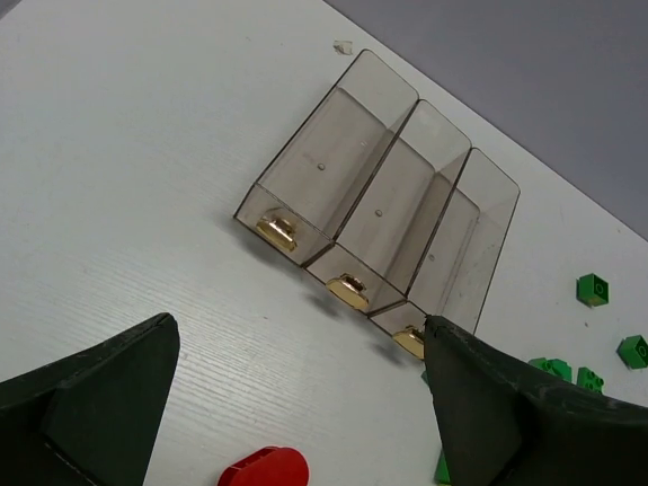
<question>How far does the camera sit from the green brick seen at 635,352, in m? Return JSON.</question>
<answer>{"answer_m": 0.569}</answer>
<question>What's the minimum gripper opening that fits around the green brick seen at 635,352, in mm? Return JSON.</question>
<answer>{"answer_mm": 38}</answer>
